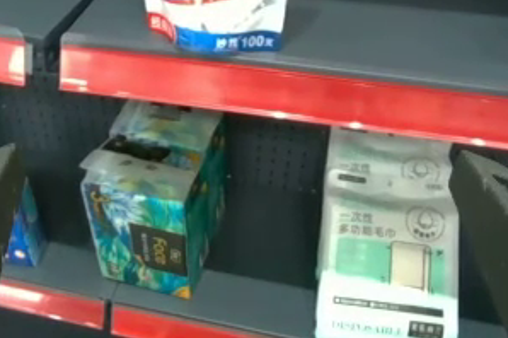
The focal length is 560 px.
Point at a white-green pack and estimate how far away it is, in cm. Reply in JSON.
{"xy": [387, 255], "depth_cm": 69.5}
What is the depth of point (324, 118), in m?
0.455
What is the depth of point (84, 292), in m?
0.731
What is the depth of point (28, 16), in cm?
50.4
